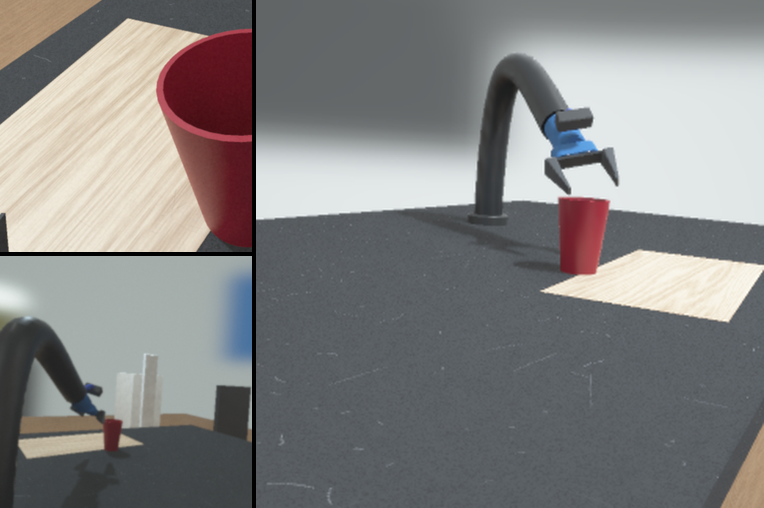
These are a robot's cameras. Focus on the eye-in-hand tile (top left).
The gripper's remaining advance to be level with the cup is 111 millimeters.
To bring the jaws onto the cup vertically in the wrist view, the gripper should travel 17 millimeters up.
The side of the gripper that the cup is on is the right.
